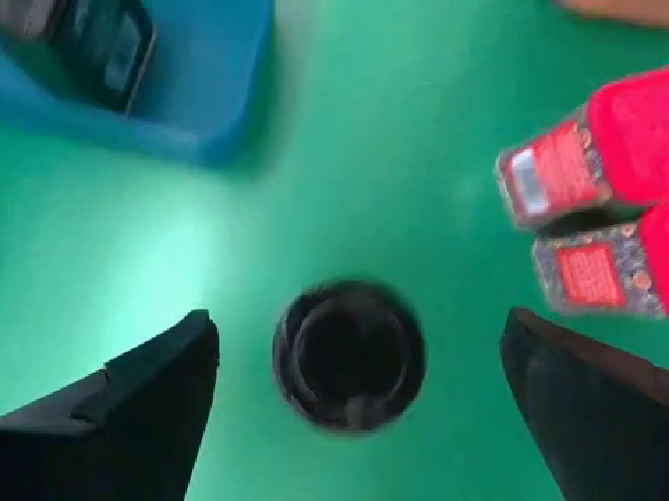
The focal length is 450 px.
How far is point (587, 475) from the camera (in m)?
0.08
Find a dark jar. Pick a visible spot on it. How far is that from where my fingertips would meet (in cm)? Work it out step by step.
Where the fingertips would meet: pixel (359, 333), depth ≈ 11.0 cm
Dark jar: pixel (347, 354), depth ≈ 12.2 cm
Forward = object depth - fingertip depth = 12.2 - 11.0 = 1.2 cm
Right of the fingertips ≈ -0.2 cm
Down from the fingertips ≈ 0.8 cm
Straight-line distance = √(forward² + right² + down²) = √(1.2² + (-0.2)² + 0.8²) = 1.5 cm
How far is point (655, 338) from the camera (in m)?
0.25
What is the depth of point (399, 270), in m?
0.23
